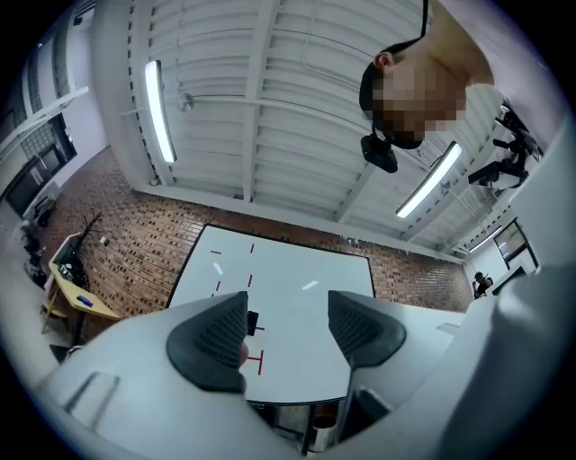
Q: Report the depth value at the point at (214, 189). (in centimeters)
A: Looks like 218.6 cm.
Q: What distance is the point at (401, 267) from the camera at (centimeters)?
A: Somewhere near 190.7 cm.
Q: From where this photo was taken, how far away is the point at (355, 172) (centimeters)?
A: Looks like 168.9 cm.
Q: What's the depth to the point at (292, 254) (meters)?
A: The depth is 0.830 m.
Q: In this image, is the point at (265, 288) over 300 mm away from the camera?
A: yes
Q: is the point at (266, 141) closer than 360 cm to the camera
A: yes
